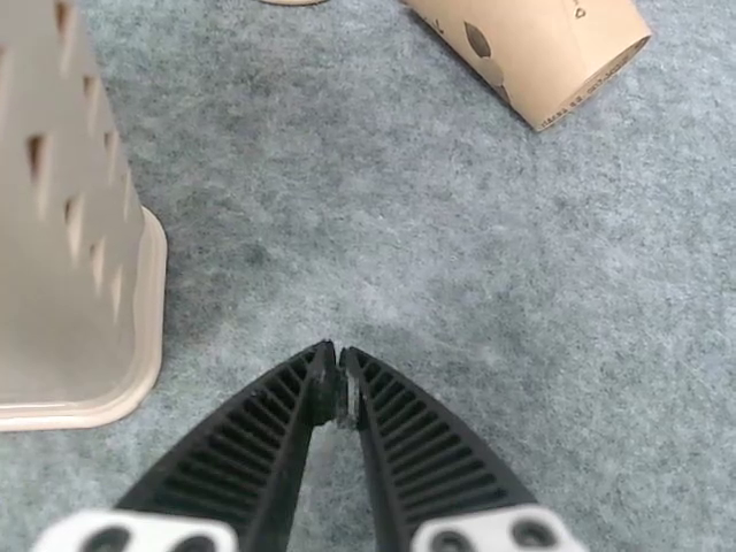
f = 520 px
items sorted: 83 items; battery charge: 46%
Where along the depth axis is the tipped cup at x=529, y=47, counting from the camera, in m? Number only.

0.196

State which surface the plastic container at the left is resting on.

The container is resting on a mottled grey, felt-like surface.

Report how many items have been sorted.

83 items have been sorted.

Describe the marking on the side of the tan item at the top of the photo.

It has a dark leaf-shaped print on its side.

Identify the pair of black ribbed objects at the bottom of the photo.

They are the fingers of a gripper.

